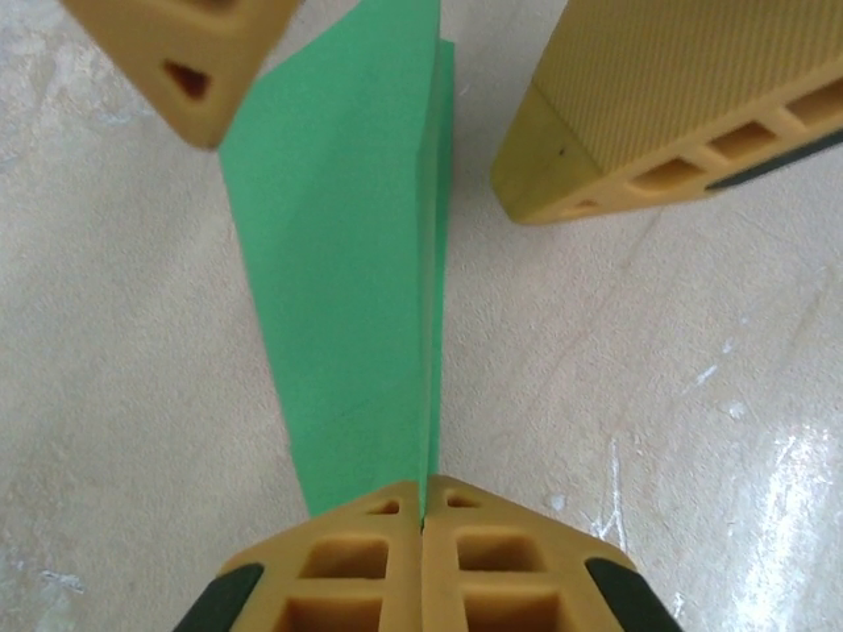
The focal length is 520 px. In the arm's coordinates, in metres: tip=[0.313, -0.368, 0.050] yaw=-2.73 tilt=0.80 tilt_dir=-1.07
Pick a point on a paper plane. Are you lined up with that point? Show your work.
Paper plane: pixel (348, 290)
Where the gripper would land if it went straight down: (431, 499)
Offset right in the picture: about -0.022 m
Offset up in the picture: about 0.053 m
Picture right, in the arm's axes = (cos(yaw), sin(yaw)) = (cos(-2.73), sin(-2.73)) = (-0.916, -0.400)
Picture up, in the arm's axes = (-sin(yaw), cos(yaw)) = (0.400, -0.916)
Move = offset right * picture right + offset up * picture up = -0.022 * (-0.916, -0.400) + 0.053 * (0.400, -0.916) = (0.041, -0.040) m
Target = tip + move = (0.313, -0.368) + (0.041, -0.040) = (0.354, -0.408) m
Length of the move = sqrt(0.041^2 + (-0.040)^2) = 0.057 m
Lined up (within 0.02 m)? 0.057 >= 0.02, so no
